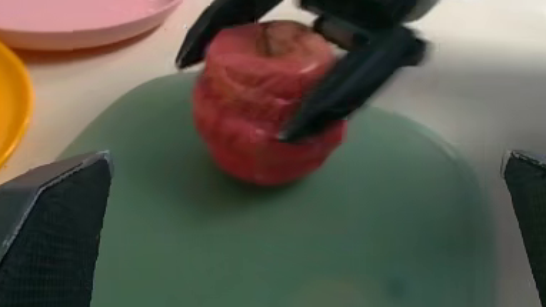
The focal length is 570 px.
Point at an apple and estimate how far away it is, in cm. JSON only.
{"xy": [263, 66], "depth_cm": 23.7}
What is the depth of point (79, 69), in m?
0.353
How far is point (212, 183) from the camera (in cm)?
27.5
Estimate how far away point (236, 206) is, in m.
0.264
